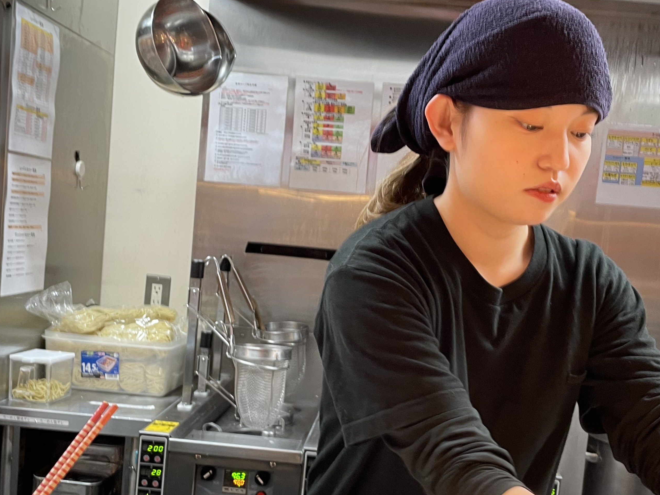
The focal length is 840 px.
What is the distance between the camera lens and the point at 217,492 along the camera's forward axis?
7.58 feet

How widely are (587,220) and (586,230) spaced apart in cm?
3

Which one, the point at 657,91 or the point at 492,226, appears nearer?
the point at 492,226

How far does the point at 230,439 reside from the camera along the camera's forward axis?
238 cm

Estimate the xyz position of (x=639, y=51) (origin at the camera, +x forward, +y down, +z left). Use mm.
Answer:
(2823, -650, -1031)

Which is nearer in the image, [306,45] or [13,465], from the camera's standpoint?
[13,465]

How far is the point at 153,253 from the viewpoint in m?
3.03

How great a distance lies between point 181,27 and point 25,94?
0.49 metres

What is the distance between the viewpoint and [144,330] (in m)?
2.66

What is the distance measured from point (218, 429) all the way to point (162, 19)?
122 cm

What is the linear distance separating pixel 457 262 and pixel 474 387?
0.21 metres

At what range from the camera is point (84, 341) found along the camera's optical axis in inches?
102

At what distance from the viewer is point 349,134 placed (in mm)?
2887

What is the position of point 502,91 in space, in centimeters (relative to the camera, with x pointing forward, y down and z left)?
(118, -22, -24)

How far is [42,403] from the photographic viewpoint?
2.40 meters

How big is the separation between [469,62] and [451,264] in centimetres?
32

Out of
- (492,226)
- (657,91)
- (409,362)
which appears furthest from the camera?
(657,91)

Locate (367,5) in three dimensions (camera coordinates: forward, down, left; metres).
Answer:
(2.89, -0.81, -0.13)

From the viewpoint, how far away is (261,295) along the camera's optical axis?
2.90 m

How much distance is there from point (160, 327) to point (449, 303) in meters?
1.56

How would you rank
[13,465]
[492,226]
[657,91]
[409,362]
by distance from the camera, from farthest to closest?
[657,91]
[13,465]
[492,226]
[409,362]

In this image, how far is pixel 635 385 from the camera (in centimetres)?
135

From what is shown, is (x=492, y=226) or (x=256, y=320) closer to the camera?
(x=492, y=226)
